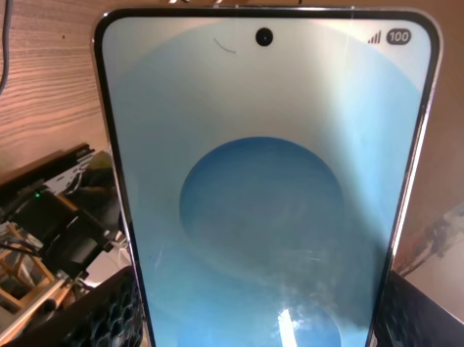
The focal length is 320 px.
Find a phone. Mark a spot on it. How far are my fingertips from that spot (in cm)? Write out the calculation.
Where the fingertips would meet: at (256, 284), depth ~ 9.5 cm
Phone: at (264, 98), depth ~ 6.9 cm
Forward = object depth - fingertip depth = 6.9 - 9.5 = -2.6 cm
Right of the fingertips ~ 0.2 cm
Down from the fingertips ~ -5.0 cm
Distance = sqrt(forward**2 + right**2 + down**2) = sqrt((-2.6)**2 + 0.2**2 + (-5.0)**2) = 5.6 cm
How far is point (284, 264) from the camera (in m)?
0.088
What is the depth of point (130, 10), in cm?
6.3
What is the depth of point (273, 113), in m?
0.070
